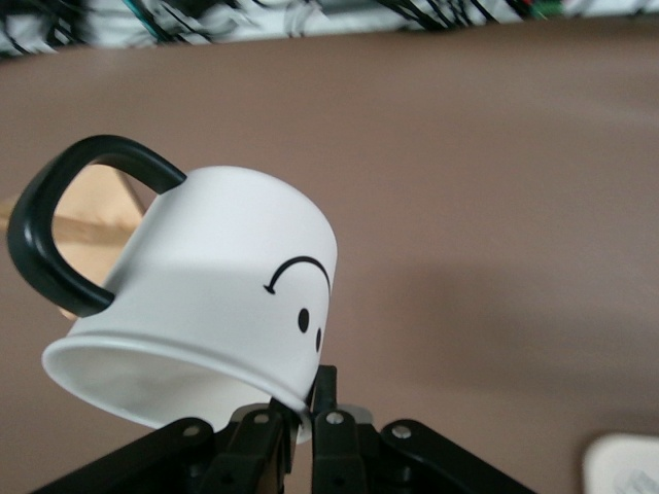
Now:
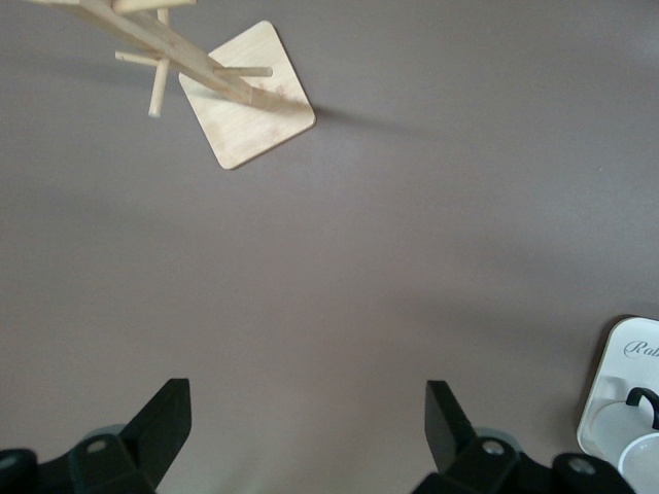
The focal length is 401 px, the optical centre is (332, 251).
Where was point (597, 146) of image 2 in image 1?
[486, 215]
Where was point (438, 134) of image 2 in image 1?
hidden
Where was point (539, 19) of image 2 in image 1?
[378, 95]
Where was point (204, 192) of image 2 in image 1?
hidden
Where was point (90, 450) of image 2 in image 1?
on the gripper
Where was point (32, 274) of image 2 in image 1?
out of view
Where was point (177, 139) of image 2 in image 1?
[23, 294]
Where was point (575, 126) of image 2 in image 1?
[451, 197]
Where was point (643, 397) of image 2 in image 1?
out of view
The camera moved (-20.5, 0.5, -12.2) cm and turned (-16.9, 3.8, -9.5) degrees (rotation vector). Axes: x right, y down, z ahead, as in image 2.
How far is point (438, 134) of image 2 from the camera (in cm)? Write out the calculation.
In image 1: hidden, so can't triangulate
Depth by eye ≈ 55.6 cm
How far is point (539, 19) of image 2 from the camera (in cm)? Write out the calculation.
In image 1: (378, 95)
Lens distortion: small
Corrected for the turn = (378, 95) rotated by (16.9, -3.8, 9.5) degrees = (397, -51)
Disparity in x = 397 - 539 = -142 px
Pixels from centre = 397 - 332 = 65 px
Depth = (focal length · move right - pixels from centre · move ahead) / disparity = (401 · (-20.5) - 65 · (-12.2)) / (-142) = (-8220.5 - (-793)) / (-142) = -7427.5 / (-142) = 52.3 cm
